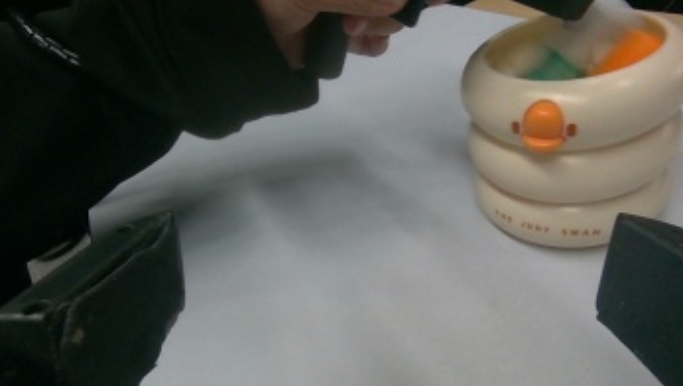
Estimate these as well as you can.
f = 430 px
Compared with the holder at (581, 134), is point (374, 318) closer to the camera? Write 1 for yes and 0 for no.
0

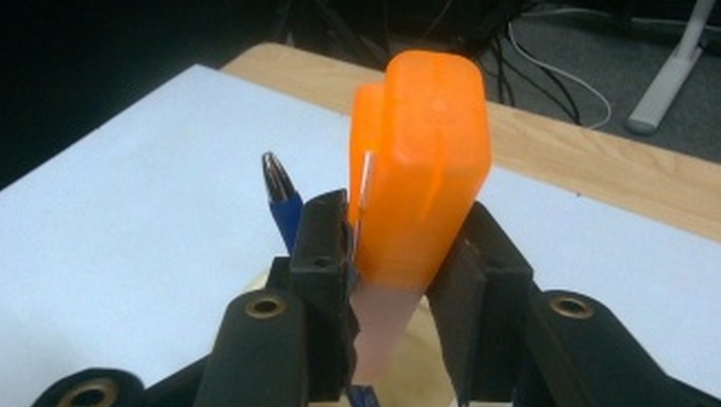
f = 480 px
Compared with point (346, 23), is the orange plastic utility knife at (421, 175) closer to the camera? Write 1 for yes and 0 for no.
1

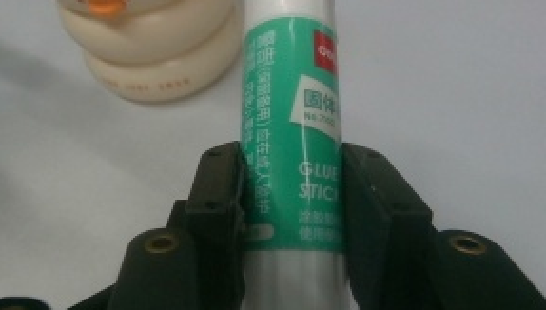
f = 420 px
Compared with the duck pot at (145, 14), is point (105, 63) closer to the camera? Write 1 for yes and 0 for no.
0

